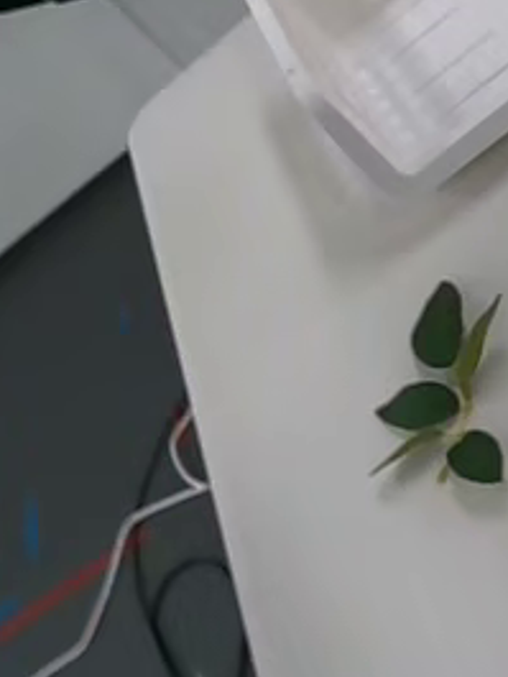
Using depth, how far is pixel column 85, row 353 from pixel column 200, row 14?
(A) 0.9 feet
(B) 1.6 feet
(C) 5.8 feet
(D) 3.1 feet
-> D
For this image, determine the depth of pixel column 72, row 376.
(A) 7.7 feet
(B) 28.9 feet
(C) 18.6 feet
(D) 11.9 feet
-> A
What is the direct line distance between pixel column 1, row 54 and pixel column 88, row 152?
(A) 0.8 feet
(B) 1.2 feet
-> B
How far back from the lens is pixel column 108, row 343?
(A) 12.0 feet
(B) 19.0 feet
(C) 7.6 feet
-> C
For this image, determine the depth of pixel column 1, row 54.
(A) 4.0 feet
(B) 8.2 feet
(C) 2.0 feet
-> B
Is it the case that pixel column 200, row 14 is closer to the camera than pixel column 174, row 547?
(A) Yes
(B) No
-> B
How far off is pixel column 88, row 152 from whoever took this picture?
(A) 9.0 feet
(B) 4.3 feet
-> A
